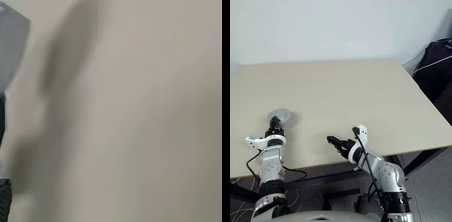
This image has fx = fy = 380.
Question: Compute the depth of the surface at column 87, row 18 in camera coordinates.
A: 12.6 inches
B: 7.1 inches
Answer: A

Question: Please tell me whether the surface at column 104, row 35 or the surface at column 103, row 140 is farther from the camera.
A: the surface at column 104, row 35
B: the surface at column 103, row 140
Answer: A

Question: What distance separates the surface at column 87, row 18 from the surface at column 103, row 140?
A: 4.7 inches
B: 1.3 inches
C: 0.6 inches
D: 2.4 inches
Answer: A

Question: Distance of the surface at column 65, row 174 from the lens?
A: 6.6 inches
B: 10.8 inches
Answer: B

Question: Tell me how far into the scene the surface at column 88, row 72 sits, measured from the camera.
A: 17.6 inches
B: 11.5 inches
Answer: B

Question: Which object has the greater depth, the surface at column 70, row 179 or the surface at column 38, row 171?
A: the surface at column 38, row 171
B: the surface at column 70, row 179
Answer: A

